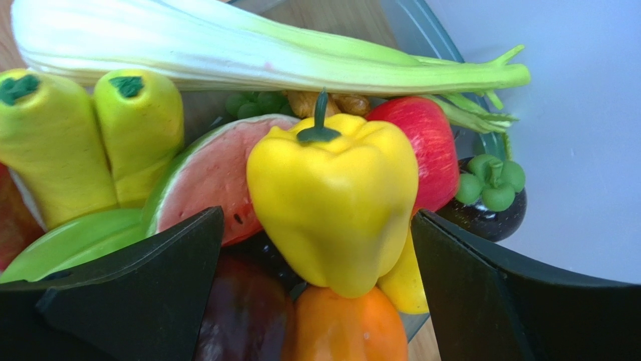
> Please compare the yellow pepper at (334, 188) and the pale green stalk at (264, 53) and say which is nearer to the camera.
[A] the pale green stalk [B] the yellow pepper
B
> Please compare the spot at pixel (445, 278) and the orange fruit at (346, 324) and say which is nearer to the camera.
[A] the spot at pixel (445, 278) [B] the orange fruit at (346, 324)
A
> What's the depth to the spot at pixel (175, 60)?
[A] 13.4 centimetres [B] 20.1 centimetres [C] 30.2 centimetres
A
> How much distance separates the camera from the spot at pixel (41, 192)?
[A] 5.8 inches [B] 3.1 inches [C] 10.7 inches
A
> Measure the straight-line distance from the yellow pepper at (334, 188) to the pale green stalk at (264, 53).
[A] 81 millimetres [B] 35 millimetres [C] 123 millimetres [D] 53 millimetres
A
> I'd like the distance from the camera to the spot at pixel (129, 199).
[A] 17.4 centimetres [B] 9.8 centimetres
A
